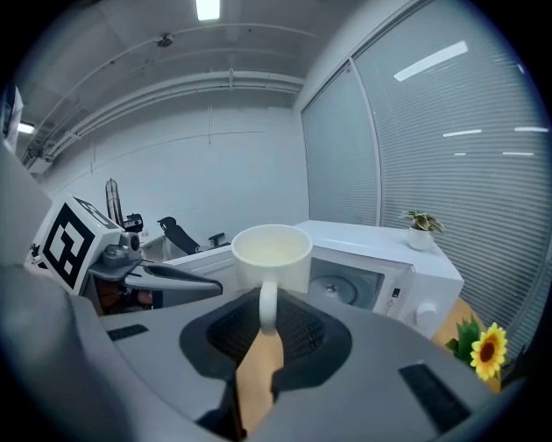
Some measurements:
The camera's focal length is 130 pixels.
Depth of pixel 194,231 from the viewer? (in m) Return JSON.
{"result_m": 1.71}

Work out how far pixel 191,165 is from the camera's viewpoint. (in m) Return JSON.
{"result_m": 1.59}

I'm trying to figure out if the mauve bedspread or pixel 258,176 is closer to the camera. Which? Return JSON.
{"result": null}

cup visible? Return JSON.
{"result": true}

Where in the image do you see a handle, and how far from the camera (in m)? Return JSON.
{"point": [267, 306], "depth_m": 0.09}

